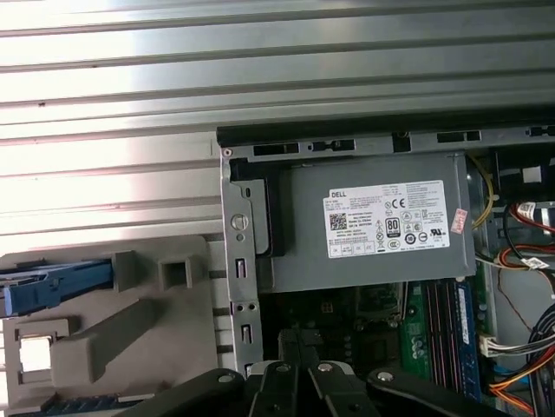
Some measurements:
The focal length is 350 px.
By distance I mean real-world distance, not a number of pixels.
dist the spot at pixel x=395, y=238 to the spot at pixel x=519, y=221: 17.9 cm.
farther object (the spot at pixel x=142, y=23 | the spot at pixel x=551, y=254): The spot at pixel x=142, y=23.
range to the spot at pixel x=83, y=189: 37.0 cm.
